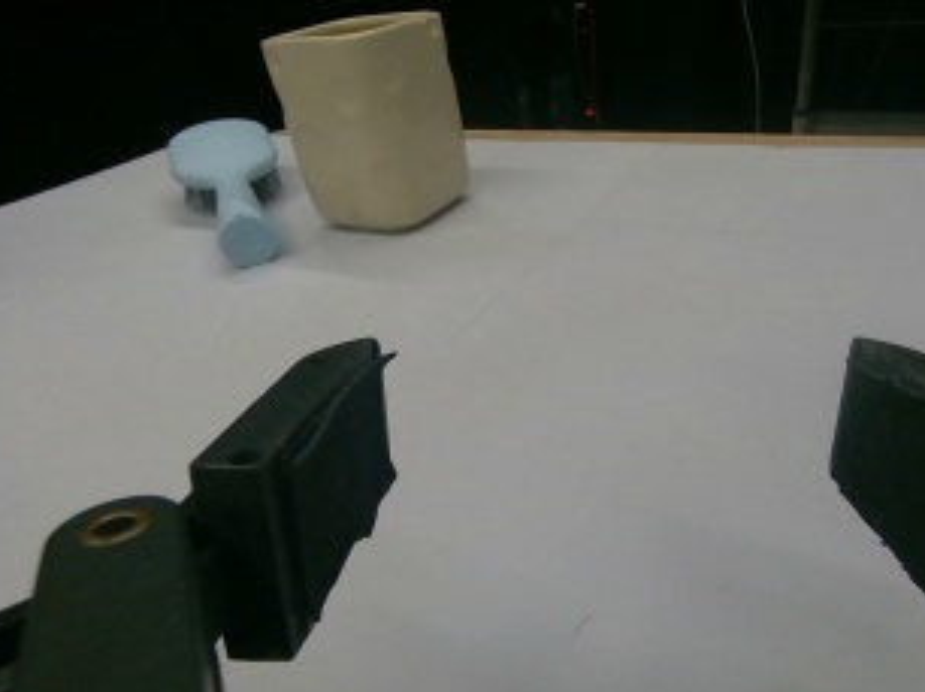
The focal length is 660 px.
[INFO] the brush handle_width (m): 0.026
